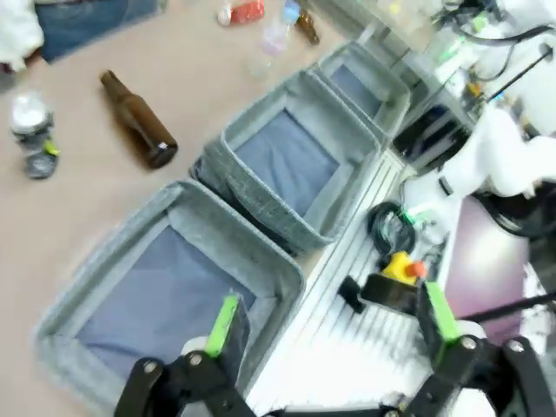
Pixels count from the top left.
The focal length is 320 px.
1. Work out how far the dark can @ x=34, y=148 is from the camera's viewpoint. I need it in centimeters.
31.1
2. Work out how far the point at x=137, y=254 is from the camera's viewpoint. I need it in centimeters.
38.3
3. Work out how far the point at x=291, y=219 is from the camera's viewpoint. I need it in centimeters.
42.0
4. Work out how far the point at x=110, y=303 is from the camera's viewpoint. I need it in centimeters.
34.8
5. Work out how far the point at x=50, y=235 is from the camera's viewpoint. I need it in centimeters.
34.5
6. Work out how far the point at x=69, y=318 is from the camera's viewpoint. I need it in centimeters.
30.2
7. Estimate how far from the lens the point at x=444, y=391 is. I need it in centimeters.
6.7
